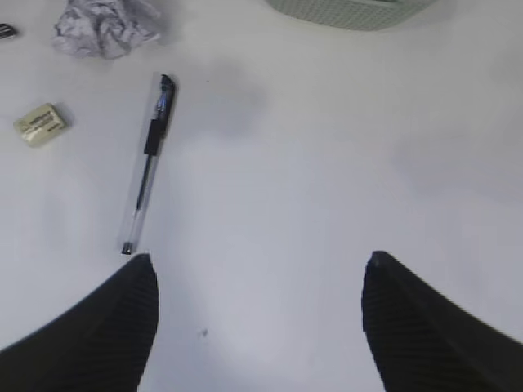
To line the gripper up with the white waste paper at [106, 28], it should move 11.0 centimetres to the left and 5.2 centimetres up.
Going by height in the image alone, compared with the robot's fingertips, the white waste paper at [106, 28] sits higher.
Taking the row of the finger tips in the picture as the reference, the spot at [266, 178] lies above it.
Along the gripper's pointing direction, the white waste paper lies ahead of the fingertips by 22.8 centimetres.
